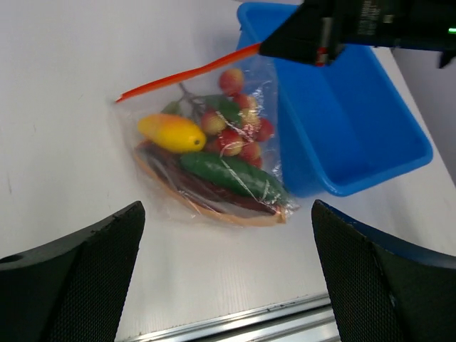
[request] What depth would a depth sensor at the camera report for the point at (206,196)? Measure in cm. Digits only.
[reply] 38.4
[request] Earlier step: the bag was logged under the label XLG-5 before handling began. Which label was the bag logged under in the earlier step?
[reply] The bag was logged under the label XLG-5.
[request] What's the fingertip-to-target distance if the target is the bag at (214,157)? Measure in cm. Digits only.
[reply] 22.7
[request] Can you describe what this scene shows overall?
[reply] A clear bag with a red-orange strip along its top lies on a pale surface, holding what look like colourful fruits and vegetables in red, yellow, green and dark brown. A blue bin sits beside it. Black gripper parts show at the lower corners, and another dark arm-like part with purple marks reaches in from the upper right.
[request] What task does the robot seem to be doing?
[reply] Handling a bag of produce-like items
[request] would 20 cm of forward travel leave the gripper short of the point at (231,174)
Write 1 for yes and 0 for no.
[reply] 0
